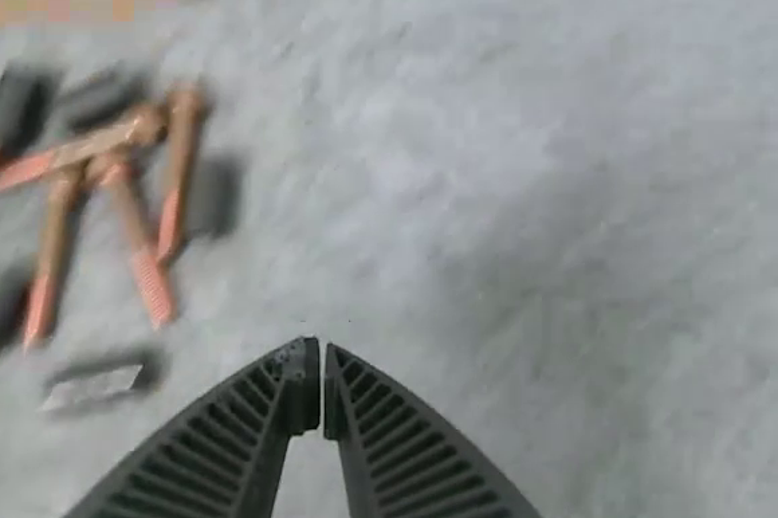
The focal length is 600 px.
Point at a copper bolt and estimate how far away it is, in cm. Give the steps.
Position in the image: (185, 104)
Opposite edges: (175, 252), (187, 86)
Size in pixels = sqrt((187 - 175)^2 + (252 - 86)^2) = 166 px
Real size ≈ 6.8 cm
Depth = focal length * real size / size in pixels = 600 * 6.8 / 166 = 24.6 cm
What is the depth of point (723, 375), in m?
0.230
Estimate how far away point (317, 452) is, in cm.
22.7
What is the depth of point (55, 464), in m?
0.229
